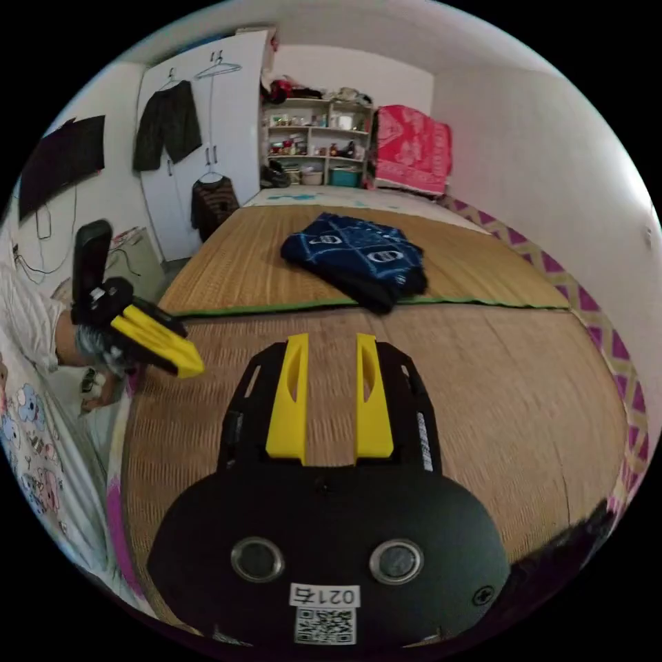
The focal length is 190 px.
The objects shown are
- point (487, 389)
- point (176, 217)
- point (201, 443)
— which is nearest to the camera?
point (201, 443)

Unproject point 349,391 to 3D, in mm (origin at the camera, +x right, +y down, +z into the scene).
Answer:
(24, 83, 286)

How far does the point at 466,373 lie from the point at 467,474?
7.24 inches

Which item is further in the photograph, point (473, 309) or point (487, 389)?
point (473, 309)

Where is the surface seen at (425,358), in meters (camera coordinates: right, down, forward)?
(0.170, 0.042, 0.333)

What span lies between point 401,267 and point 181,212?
241.0 cm

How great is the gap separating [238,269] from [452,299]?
0.580 m

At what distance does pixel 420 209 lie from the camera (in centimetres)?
134.7

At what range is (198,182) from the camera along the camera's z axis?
131.3 centimetres

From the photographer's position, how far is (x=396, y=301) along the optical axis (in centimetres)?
40.9

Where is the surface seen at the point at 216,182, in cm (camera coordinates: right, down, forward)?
(-115.7, -151.8, 136.8)

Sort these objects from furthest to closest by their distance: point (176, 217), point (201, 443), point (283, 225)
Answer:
point (176, 217) → point (283, 225) → point (201, 443)

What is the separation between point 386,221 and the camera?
0.892m

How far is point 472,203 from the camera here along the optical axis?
4.694 feet

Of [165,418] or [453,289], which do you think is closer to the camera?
[165,418]

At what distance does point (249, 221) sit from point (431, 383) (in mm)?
952

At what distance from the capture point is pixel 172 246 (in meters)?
1.731

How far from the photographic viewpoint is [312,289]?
16.92 inches

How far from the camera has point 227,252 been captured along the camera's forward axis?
0.549 meters

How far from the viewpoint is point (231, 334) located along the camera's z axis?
0.338 metres

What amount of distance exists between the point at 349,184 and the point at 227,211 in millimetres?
1444

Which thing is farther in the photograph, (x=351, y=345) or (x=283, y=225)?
(x=283, y=225)

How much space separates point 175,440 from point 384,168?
2.504 m
